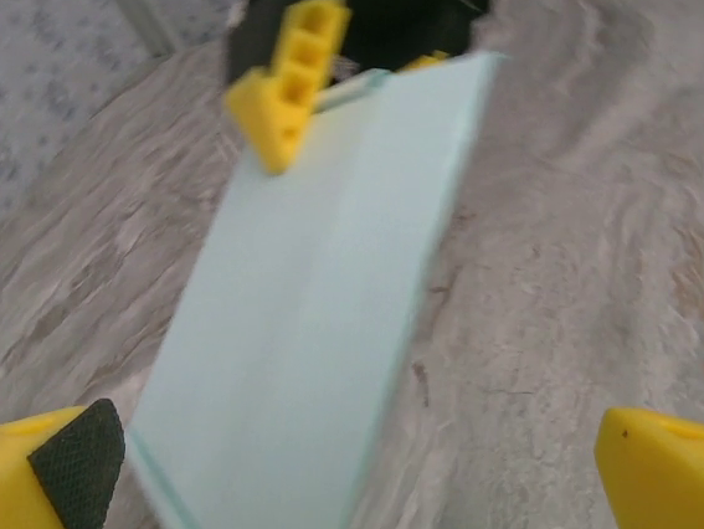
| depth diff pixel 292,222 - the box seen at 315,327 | 3.0 centimetres |
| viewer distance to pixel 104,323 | 34.1 centimetres |
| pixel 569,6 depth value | 39.0 centimetres |
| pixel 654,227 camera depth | 23.7 centimetres |
